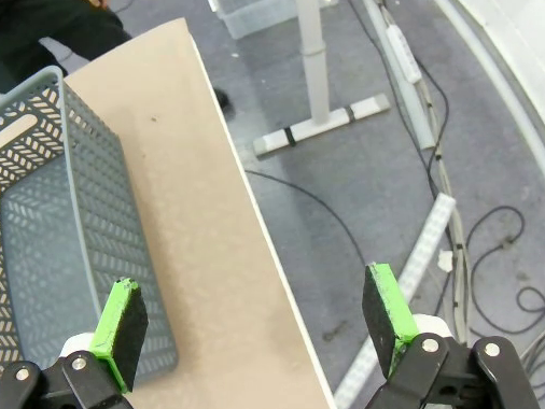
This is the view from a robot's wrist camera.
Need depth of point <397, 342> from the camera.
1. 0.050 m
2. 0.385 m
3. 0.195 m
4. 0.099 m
4.
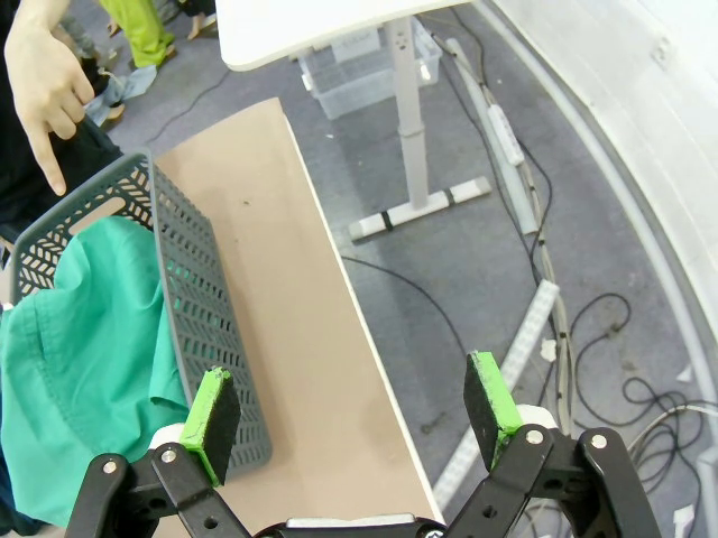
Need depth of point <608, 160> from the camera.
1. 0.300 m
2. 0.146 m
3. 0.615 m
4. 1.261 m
4.
